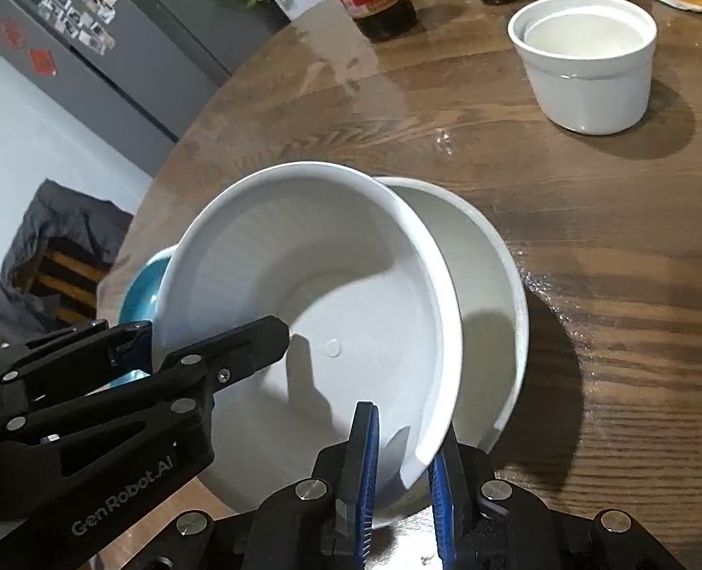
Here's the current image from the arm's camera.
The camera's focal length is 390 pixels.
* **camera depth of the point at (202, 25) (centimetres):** 101
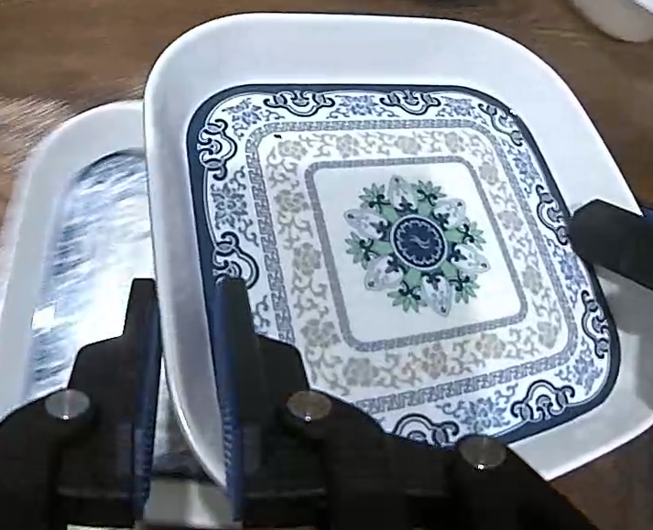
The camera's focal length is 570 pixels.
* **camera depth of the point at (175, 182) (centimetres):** 14
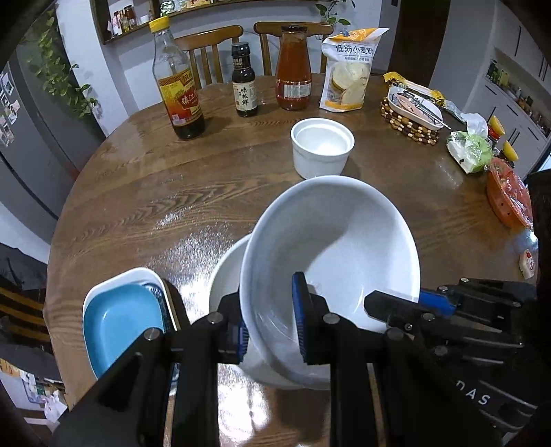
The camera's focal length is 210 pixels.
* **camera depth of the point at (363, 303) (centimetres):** 14
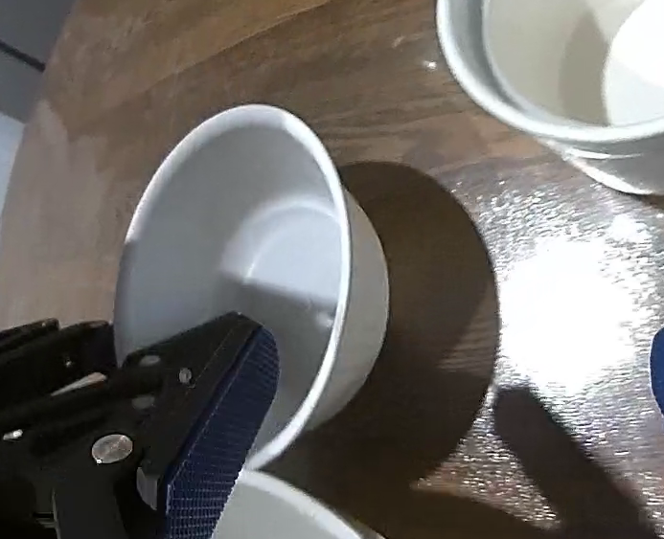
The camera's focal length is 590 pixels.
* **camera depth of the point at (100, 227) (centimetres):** 35
